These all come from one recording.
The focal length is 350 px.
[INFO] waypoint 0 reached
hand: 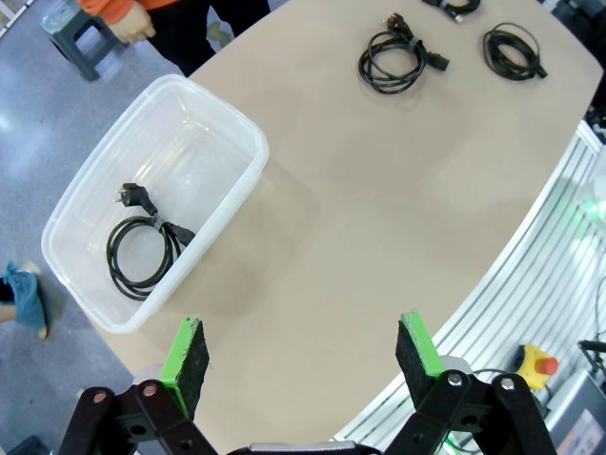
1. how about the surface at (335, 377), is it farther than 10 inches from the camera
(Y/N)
Y
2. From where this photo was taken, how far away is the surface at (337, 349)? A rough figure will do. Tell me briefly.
Around 19 inches.
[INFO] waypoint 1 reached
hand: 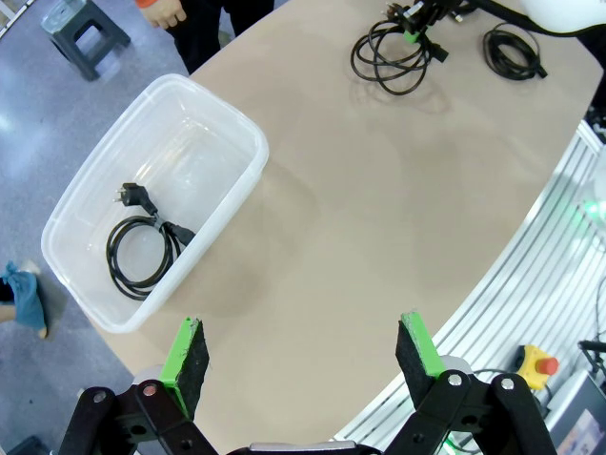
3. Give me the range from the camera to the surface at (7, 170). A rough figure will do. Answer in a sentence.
I'd estimate 61 inches.
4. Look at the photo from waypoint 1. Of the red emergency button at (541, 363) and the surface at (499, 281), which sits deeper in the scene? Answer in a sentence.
I think the surface at (499, 281).
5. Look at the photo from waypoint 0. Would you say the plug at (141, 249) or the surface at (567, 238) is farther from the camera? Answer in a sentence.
The surface at (567, 238) is more distant.
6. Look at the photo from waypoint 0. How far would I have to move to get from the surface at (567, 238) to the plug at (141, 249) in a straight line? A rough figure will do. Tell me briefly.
Straight line: 35 inches.
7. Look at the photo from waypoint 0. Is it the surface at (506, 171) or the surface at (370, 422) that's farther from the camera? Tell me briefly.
The surface at (370, 422), I'd say.
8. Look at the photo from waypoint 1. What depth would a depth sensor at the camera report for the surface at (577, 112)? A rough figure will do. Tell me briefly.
Roughly 21 inches.
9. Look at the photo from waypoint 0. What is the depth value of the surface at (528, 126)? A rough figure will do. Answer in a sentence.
The depth is 21 inches.
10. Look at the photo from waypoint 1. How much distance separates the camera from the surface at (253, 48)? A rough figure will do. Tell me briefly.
22 inches, roughly.
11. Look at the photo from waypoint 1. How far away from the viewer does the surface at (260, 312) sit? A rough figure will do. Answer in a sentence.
Its depth is about 20 inches.
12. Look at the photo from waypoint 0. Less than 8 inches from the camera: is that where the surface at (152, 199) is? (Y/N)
N
